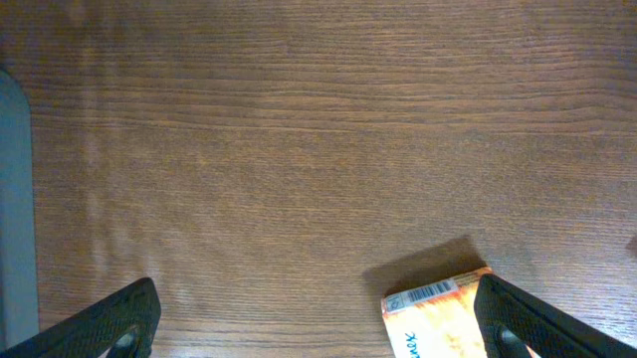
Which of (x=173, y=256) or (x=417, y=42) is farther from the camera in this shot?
(x=173, y=256)

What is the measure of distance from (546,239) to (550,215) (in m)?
0.016

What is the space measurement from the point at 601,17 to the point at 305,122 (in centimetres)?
19.2

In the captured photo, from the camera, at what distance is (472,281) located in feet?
0.636

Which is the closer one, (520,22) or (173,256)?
(520,22)

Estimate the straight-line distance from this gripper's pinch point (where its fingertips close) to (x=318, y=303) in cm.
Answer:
14.1

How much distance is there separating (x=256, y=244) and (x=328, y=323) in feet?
0.248

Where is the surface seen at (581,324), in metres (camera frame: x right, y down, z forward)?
(0.053, 0.029, 0.064)

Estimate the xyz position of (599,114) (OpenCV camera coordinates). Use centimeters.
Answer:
(17.3, -4.0, 19.8)

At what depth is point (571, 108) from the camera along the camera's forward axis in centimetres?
19.9

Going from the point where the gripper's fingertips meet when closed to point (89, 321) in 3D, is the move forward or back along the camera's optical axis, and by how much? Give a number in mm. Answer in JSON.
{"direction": "back", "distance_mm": 27}

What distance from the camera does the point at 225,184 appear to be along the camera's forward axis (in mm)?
228

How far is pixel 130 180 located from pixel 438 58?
0.231 m

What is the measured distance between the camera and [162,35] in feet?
0.746

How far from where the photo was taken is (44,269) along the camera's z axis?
249mm

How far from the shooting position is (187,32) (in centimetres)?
22.5

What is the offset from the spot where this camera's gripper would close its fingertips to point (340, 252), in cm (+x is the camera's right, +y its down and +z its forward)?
(1.6, 1.6, 12.6)

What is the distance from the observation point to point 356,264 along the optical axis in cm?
22.1

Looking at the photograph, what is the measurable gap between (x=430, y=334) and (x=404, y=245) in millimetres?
55

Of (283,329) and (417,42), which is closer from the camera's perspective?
(417,42)

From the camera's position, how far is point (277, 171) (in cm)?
22.3

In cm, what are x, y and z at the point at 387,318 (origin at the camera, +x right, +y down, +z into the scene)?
(4.2, 8.6, 20.0)

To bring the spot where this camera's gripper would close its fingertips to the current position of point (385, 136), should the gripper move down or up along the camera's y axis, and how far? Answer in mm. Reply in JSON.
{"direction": "up", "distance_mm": 62}

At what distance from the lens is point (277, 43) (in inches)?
8.59

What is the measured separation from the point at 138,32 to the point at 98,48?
34 mm
